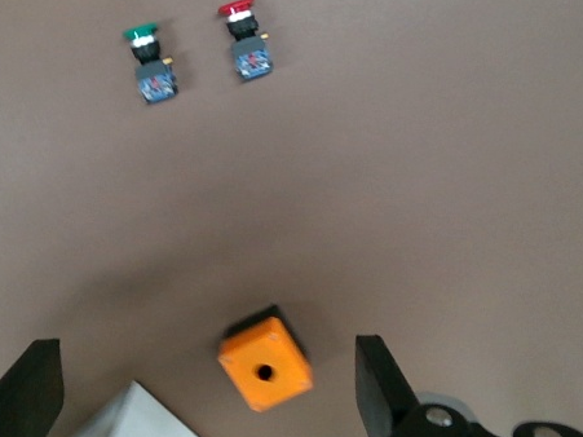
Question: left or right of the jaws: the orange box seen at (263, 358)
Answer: Right

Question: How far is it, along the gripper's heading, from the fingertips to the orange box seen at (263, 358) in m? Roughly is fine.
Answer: 0.37 m

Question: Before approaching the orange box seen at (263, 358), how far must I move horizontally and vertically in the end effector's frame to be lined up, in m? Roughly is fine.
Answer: Right 0.04 m and down 0.20 m

